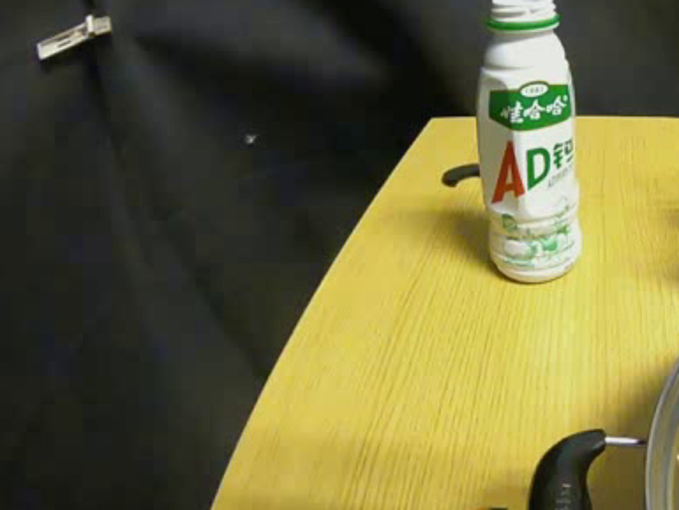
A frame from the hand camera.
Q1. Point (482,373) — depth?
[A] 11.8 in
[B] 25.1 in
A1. [A] 11.8 in

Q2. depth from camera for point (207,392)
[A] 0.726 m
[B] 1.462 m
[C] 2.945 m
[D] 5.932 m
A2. [A] 0.726 m

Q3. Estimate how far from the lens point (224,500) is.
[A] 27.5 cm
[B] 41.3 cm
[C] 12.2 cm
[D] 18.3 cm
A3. [A] 27.5 cm

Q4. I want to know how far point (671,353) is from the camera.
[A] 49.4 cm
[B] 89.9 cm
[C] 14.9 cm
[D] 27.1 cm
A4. [D] 27.1 cm

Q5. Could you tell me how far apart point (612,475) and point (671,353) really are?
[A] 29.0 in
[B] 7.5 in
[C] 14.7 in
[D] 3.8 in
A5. [D] 3.8 in

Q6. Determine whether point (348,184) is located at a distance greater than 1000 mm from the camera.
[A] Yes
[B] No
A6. [B] No

